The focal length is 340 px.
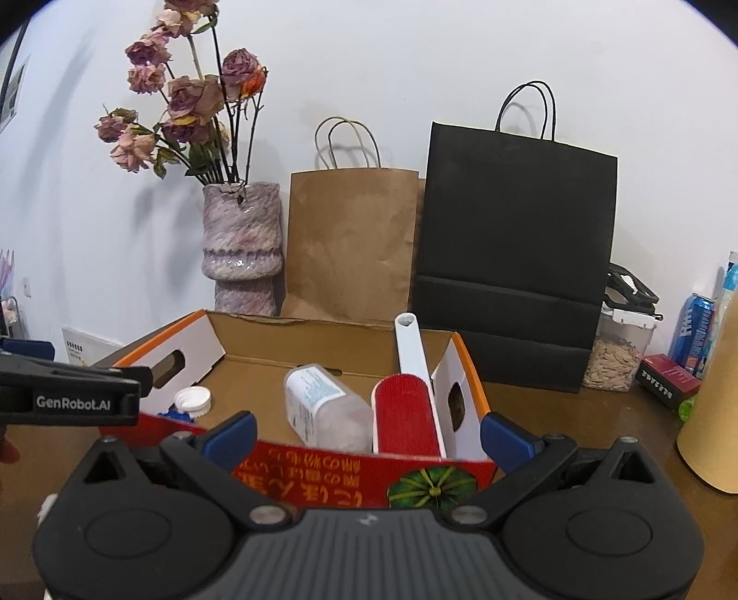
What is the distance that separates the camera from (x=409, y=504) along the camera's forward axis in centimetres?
21.1

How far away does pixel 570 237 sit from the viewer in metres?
0.36

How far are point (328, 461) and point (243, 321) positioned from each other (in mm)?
278

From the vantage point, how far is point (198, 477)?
0.07m

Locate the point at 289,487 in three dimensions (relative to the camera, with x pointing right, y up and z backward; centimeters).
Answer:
(-5.6, -10.6, -21.5)

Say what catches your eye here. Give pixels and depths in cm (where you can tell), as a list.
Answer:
- clear plastic bottle (322, 406)
- blue can (694, 327)
- red lint brush (405, 413): 27.4 cm
- black paper bag (516, 249): 38.6 cm

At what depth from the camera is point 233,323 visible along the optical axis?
423 mm

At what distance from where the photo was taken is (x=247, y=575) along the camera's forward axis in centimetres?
3.9

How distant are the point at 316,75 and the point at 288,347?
45.5 cm

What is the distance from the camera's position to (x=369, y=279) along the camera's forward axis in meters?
0.48

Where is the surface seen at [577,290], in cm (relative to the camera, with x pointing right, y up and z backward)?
(26.2, 5.5, -37.6)

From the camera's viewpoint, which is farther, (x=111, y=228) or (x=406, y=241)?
(x=111, y=228)

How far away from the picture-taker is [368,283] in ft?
1.57

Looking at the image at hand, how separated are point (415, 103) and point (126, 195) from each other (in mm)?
681

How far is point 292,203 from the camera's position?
0.51 m

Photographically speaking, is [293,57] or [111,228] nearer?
[293,57]

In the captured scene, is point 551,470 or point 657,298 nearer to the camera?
point 551,470

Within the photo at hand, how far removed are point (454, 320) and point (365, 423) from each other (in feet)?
0.73
